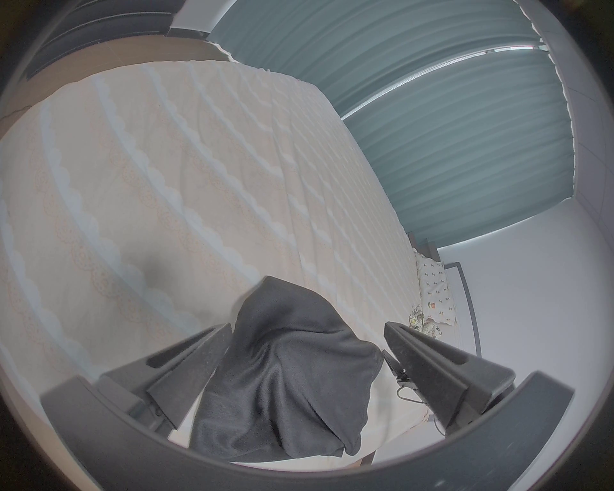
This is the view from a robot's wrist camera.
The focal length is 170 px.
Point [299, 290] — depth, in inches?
7.3 in
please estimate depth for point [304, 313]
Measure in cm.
17.6 cm
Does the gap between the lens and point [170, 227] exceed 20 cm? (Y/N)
N
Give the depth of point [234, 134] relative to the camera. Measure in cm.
20.3 cm
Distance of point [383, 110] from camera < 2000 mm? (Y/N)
Y
